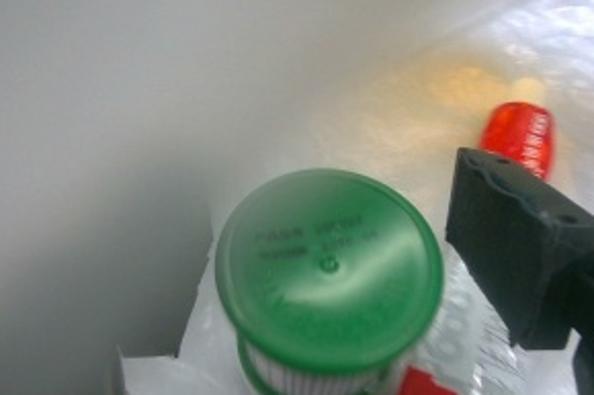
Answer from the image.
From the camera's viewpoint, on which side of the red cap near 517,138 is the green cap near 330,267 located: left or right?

left

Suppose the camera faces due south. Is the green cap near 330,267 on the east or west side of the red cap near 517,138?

east

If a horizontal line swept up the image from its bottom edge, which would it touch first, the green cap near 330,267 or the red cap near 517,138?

the green cap

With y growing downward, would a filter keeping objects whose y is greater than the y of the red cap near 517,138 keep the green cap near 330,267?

yes

